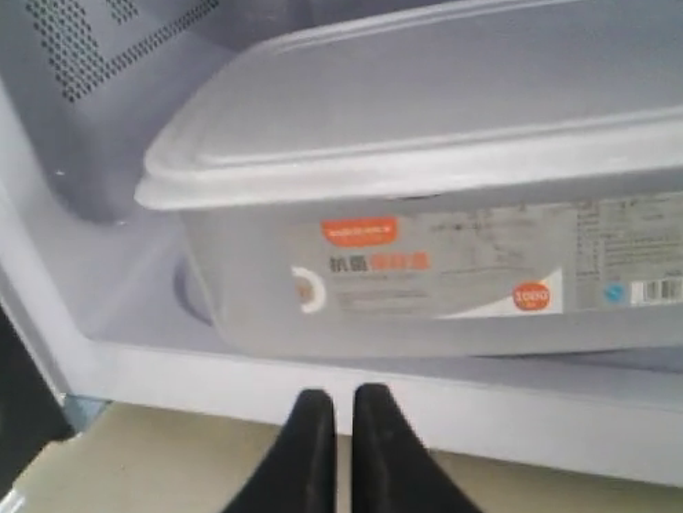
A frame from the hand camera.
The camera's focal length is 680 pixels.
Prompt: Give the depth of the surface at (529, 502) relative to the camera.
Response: 22.1 cm.

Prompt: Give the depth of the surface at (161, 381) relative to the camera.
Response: 25.1 cm.

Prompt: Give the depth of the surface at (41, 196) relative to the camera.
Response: 23.9 cm.

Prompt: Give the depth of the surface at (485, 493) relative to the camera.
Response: 22.8 cm.

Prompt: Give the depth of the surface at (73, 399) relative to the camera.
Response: 27.8 cm.

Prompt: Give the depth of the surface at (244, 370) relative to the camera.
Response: 22.9 cm.

